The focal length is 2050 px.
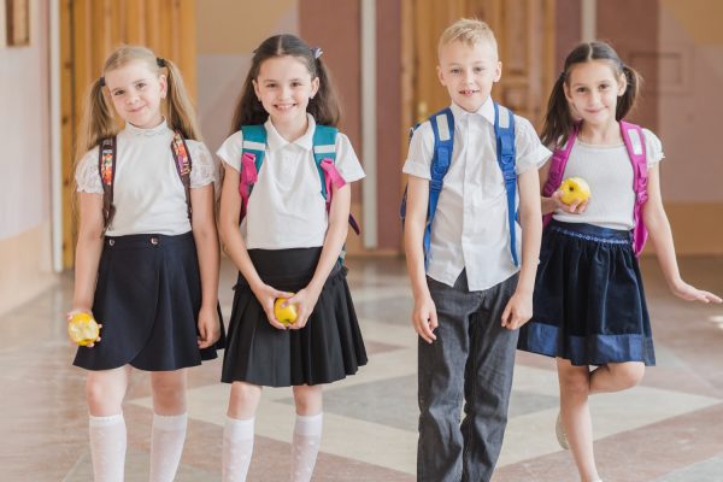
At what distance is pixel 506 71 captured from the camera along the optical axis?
1460 centimetres

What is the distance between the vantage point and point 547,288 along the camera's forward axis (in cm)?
514

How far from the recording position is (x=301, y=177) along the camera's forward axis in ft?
15.9

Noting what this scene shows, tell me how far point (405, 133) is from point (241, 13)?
1444 mm

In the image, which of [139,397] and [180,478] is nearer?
[180,478]

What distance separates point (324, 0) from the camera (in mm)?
14571

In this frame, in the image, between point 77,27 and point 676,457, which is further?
point 77,27

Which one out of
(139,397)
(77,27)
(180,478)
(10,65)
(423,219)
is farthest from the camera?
(77,27)

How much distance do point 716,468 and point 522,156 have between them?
5.08ft

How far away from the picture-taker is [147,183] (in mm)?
4859

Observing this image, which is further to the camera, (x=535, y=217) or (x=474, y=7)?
(x=474, y=7)

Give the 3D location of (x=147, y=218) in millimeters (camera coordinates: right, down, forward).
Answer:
(-505, -53, 4846)

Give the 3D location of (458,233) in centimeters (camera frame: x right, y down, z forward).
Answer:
(23, -2, 477)

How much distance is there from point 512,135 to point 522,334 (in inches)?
23.9

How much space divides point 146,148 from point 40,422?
212 centimetres

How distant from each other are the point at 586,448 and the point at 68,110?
27.4ft

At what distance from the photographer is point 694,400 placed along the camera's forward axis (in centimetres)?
736

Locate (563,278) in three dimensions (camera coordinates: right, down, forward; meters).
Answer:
(0.50, 0.09, 5.13)

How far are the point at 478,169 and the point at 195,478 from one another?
1.47 metres

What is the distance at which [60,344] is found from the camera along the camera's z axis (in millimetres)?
9006

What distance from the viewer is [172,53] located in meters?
13.6

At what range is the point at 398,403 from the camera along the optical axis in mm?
7305

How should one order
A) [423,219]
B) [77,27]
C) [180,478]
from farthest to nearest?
[77,27] > [180,478] > [423,219]
